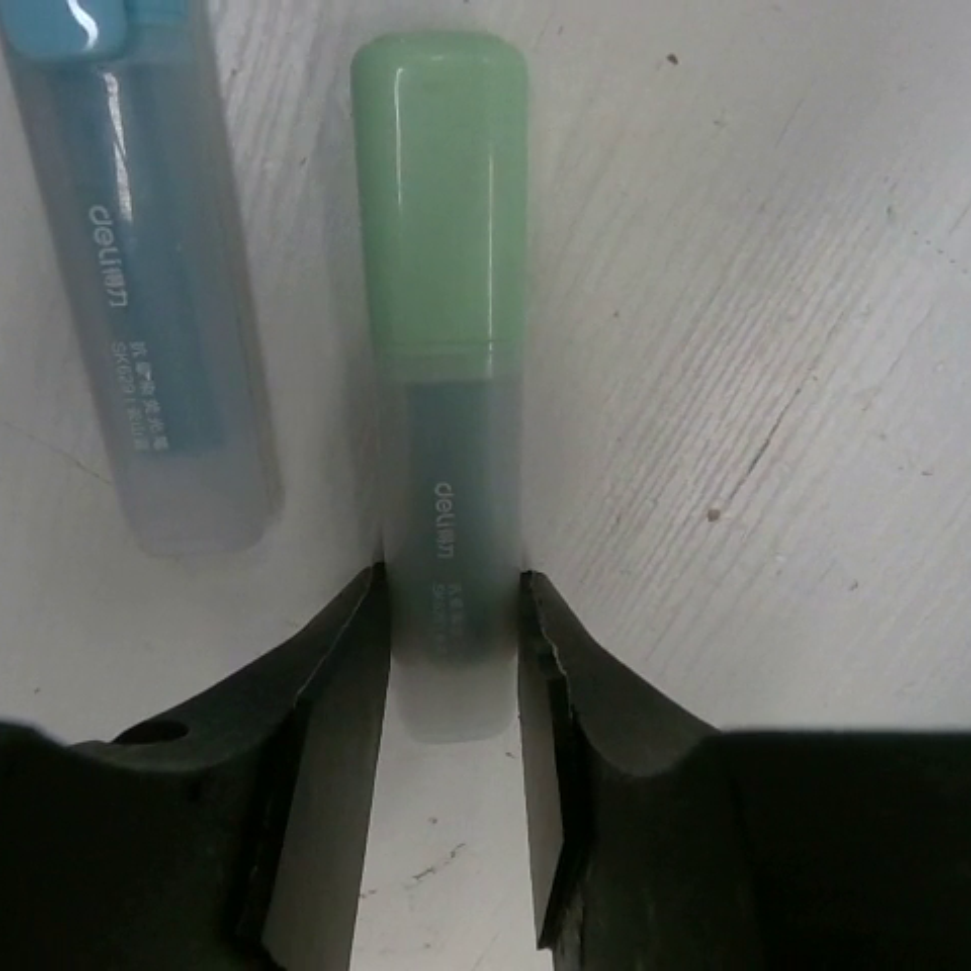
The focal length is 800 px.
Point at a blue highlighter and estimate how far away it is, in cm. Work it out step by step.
Pixel: (144, 263)
Edge pixels: (66, 287), (242, 241)
Size in pixels = sqrt((242 - 66)^2 + (287 - 241)^2) = 182 px
Real size ≈ 2.6 cm
Distance from the camera = focal length * real size / size in pixels = 800 * 2.6 / 182 = 11.4 cm
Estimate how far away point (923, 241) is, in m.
0.13
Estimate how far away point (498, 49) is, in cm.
10.6
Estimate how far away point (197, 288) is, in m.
0.12
